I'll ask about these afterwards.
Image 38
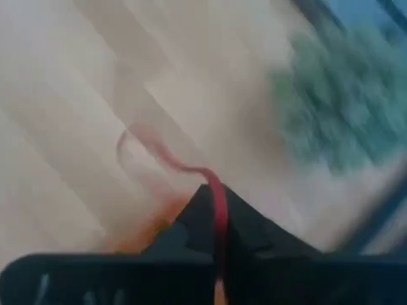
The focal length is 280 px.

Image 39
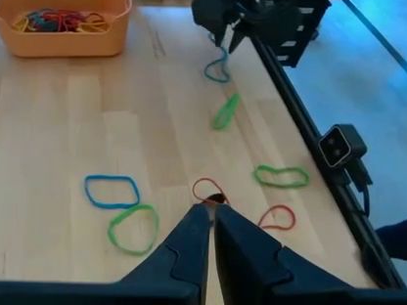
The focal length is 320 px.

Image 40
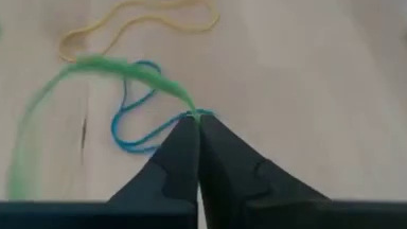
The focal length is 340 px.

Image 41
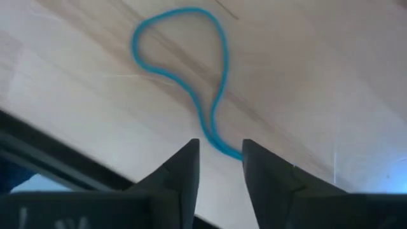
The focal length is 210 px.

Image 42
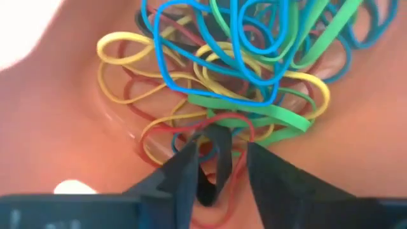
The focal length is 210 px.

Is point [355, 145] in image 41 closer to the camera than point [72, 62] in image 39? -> Yes.
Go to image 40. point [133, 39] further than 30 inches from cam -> No.
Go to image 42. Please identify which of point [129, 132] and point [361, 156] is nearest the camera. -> Point [361, 156].
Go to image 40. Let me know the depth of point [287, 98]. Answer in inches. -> 11.0 inches.
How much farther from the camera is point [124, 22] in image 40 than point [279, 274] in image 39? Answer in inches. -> 9.5 inches.
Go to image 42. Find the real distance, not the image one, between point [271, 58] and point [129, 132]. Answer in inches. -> 4.0 inches.
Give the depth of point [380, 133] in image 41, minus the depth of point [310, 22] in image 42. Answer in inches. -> 1.1 inches.
